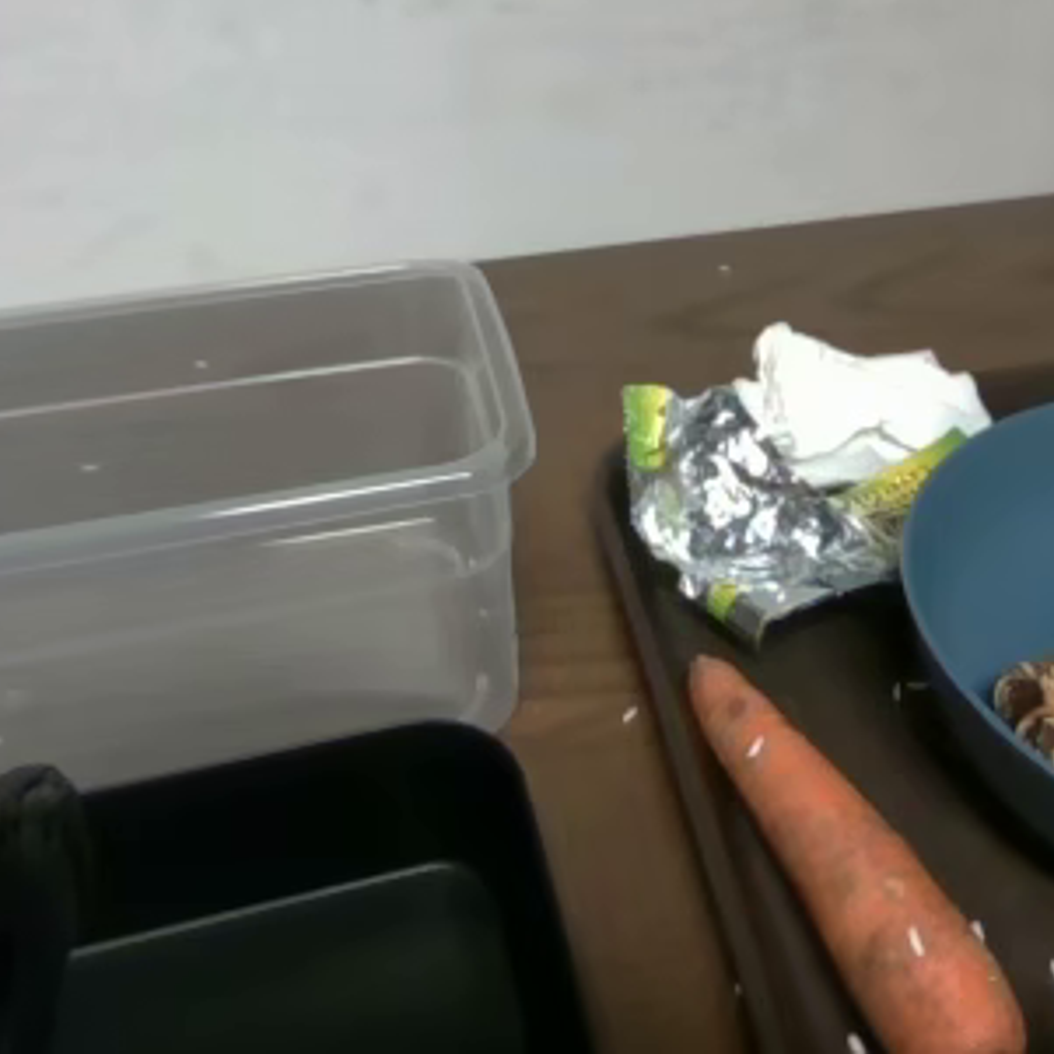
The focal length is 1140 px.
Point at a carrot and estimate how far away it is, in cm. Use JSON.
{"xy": [929, 989], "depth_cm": 22.4}
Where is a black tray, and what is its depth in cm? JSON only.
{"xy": [323, 915], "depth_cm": 27.1}
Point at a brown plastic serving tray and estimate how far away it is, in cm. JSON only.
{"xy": [838, 663], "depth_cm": 34.0}
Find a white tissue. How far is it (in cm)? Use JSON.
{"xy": [852, 411], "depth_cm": 41.8}
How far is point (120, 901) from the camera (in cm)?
26.5
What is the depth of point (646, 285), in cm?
58.3
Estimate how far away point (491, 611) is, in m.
0.295
